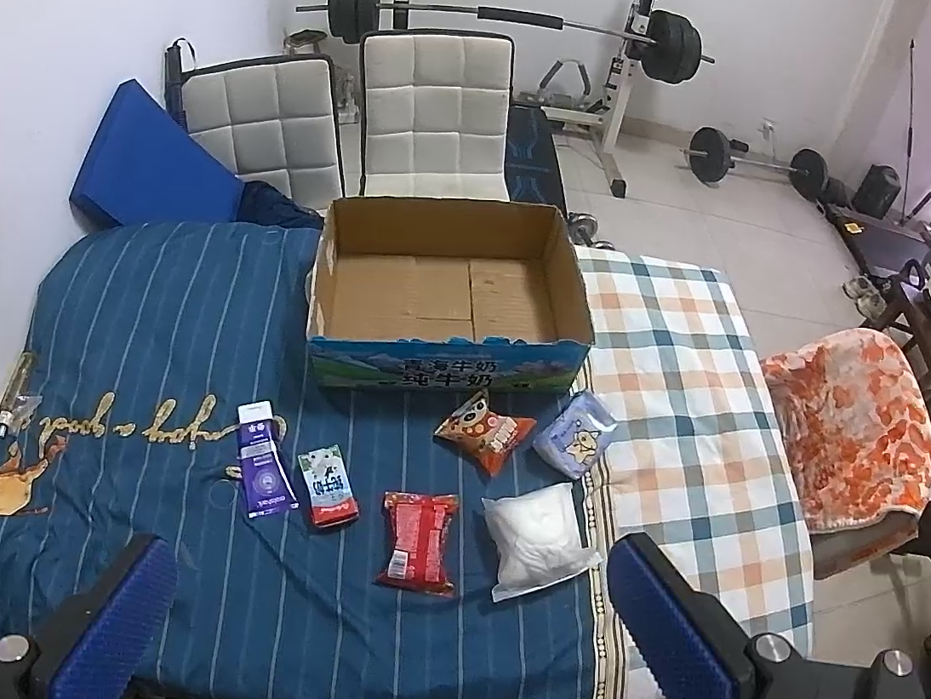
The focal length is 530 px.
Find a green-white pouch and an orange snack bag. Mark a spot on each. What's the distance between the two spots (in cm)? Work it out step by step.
Green-white pouch: pixel (330, 486), depth: about 56.8 cm
Orange snack bag: pixel (483, 432), depth: about 58.8 cm
Difference in the image plane: about 18.1 cm
Depth difference = 58.8 - 56.8 = 2.0 cm
Total distance = sqrt(difference in the image plane^2 + depth difference^2) = sqrt(18.1^2 + 2.0^2) = 18.2 cm
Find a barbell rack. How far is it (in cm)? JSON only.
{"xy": [519, 17], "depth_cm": 158.1}
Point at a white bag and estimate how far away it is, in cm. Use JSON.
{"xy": [534, 539], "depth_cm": 50.2}
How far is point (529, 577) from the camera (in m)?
0.496
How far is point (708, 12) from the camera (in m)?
1.576
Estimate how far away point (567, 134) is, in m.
2.227
